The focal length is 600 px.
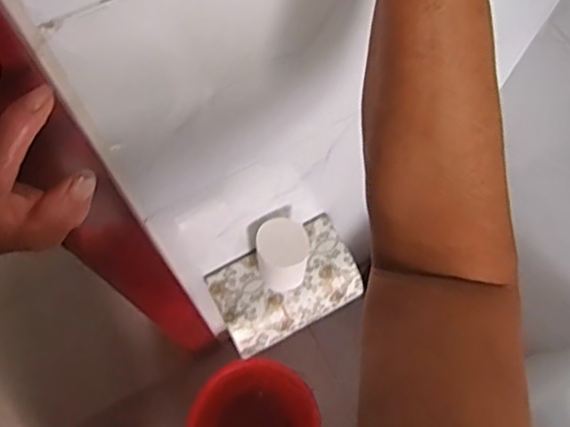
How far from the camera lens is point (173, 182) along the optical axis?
0.549 metres

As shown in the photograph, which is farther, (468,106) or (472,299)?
(472,299)

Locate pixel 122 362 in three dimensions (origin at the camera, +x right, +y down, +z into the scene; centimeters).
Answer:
(-39.0, 35.1, 149.1)

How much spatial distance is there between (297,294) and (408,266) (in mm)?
560

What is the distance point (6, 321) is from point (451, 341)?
1454mm

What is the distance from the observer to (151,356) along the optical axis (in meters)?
1.480

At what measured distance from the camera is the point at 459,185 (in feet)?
1.001

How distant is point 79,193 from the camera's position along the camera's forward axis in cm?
31.8

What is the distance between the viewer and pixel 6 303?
1.527m

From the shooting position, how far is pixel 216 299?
0.884 m

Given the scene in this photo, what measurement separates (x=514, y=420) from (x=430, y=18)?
184 mm

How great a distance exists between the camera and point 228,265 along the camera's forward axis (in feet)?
2.936

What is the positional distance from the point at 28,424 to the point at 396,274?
1391 mm

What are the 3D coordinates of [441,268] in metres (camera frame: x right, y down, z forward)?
(0.085, 0.028, 0.330)

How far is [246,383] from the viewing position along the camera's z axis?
1.258m

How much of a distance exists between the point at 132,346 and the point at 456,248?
129.3 centimetres

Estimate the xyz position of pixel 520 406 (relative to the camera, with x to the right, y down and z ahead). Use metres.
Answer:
(0.110, 0.088, 0.294)

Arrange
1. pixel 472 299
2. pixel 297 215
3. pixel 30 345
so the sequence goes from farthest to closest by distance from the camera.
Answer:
pixel 30 345 > pixel 297 215 > pixel 472 299

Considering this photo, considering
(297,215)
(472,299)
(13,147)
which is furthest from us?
(297,215)

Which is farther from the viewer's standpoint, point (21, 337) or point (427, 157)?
point (21, 337)

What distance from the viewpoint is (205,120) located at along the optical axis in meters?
0.475

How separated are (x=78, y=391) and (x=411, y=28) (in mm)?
1436

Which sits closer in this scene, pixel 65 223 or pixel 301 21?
pixel 65 223
